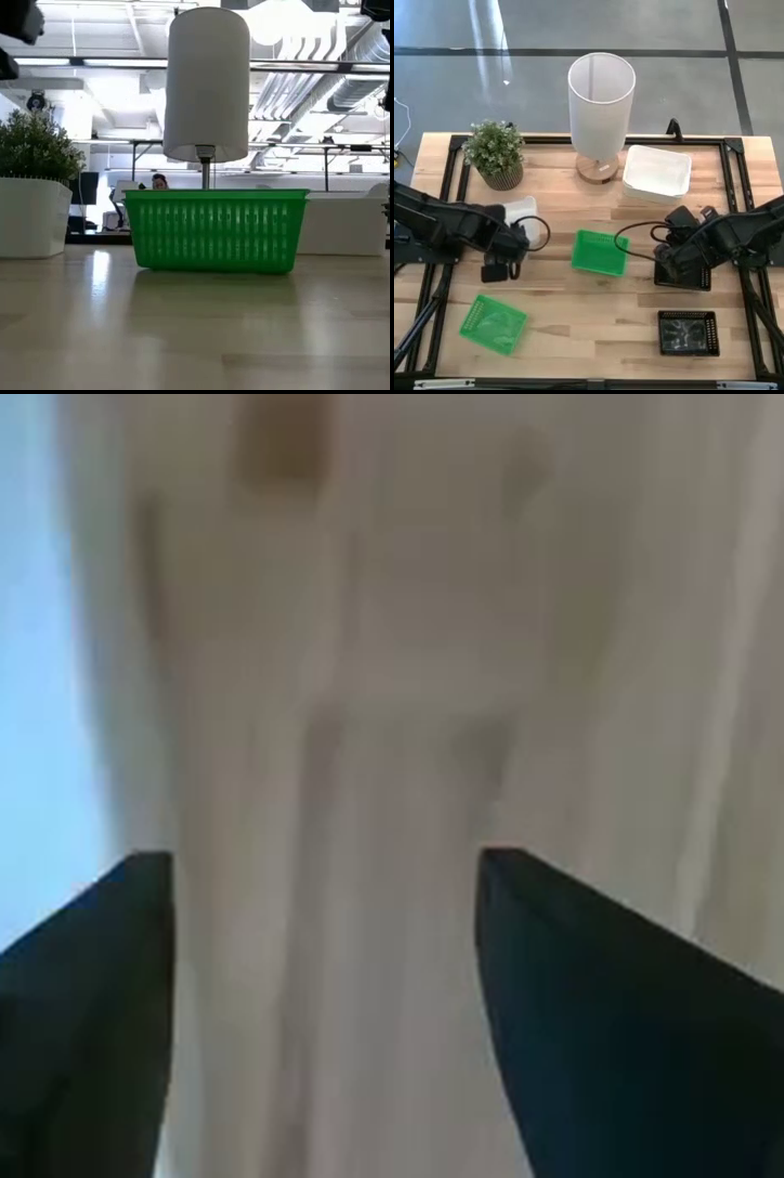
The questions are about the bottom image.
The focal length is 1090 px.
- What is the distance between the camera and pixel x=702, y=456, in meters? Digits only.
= 0.221
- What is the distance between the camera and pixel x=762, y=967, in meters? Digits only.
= 0.256
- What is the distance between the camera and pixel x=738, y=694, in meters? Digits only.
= 0.236
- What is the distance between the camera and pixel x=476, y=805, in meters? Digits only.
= 0.242
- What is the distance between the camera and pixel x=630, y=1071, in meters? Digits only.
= 0.078
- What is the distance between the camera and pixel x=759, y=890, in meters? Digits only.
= 0.250
